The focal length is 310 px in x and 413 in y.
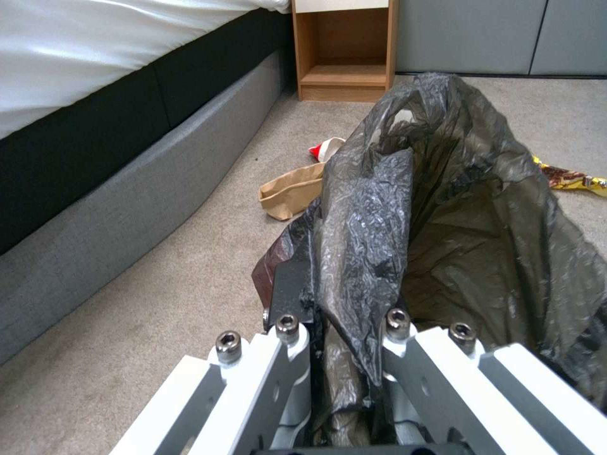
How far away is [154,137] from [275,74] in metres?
0.600

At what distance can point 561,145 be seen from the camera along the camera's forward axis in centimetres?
89.2

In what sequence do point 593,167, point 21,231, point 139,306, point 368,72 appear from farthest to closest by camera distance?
point 368,72 > point 593,167 > point 139,306 > point 21,231

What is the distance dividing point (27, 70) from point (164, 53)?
0.287 meters

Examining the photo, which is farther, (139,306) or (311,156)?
(311,156)

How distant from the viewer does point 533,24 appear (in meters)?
1.144

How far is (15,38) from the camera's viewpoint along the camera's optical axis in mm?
470

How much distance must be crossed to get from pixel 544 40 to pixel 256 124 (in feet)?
3.655

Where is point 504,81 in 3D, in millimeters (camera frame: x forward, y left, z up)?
(1218, -807, 444)

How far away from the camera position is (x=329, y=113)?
1.171m

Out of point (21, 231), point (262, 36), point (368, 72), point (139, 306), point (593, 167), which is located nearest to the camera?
point (21, 231)

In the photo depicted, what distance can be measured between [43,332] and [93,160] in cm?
27.6

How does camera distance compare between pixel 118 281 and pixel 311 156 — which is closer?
pixel 118 281

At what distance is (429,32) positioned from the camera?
4.204 ft

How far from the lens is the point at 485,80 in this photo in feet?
4.084

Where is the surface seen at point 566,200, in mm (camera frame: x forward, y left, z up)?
(738, -641, 55)

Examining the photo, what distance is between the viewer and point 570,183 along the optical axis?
73.9cm

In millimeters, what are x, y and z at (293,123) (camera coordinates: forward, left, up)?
(1134, 32, 293)

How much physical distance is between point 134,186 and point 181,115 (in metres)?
0.191

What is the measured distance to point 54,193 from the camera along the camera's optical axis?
56.2 centimetres

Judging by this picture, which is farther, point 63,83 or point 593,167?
point 593,167

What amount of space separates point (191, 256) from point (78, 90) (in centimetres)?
32.6

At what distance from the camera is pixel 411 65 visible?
136.2 centimetres
